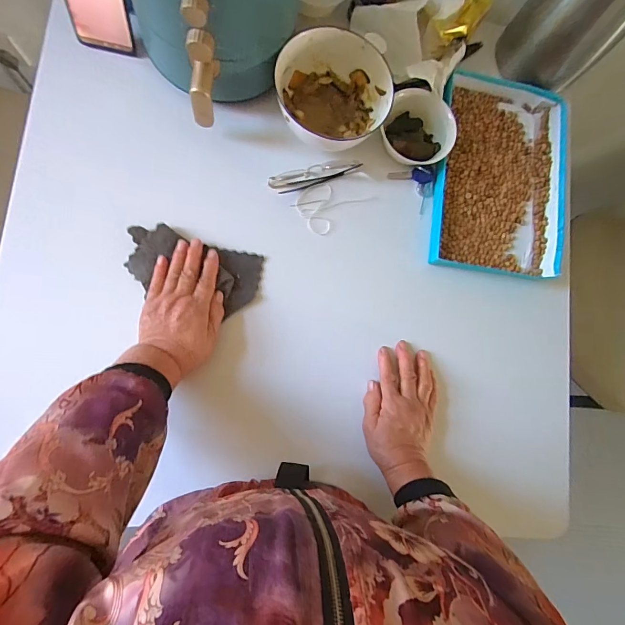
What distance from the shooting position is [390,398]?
493mm

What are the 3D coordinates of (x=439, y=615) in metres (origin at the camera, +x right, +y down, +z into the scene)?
(0.066, 0.157, 0.198)

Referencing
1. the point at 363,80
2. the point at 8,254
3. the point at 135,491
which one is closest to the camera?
the point at 135,491

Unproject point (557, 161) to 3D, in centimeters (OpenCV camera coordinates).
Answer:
(36.4, -22.4, 56.3)

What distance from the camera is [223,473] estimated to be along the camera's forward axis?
473 mm

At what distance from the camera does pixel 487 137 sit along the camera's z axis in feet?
1.85

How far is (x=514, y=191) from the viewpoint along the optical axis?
1.852ft

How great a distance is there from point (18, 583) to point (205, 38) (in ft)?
1.55

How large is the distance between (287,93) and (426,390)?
43.2 cm

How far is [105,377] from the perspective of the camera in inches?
14.32

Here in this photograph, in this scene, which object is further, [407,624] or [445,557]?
[445,557]

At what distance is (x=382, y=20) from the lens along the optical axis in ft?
1.67

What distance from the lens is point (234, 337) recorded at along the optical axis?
19.64 inches

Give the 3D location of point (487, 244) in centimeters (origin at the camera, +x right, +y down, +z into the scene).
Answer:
(25.5, -9.9, 55.6)

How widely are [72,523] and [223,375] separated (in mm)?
246

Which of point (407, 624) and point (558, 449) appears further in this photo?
point (558, 449)

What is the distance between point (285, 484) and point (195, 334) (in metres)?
0.20

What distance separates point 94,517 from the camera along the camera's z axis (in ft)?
0.93

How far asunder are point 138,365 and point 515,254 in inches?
20.95

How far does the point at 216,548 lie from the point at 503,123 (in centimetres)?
64.2

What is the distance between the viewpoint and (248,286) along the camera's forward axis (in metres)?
0.51

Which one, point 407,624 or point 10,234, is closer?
point 407,624

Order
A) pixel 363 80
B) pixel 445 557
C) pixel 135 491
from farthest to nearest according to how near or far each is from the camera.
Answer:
pixel 363 80, pixel 135 491, pixel 445 557
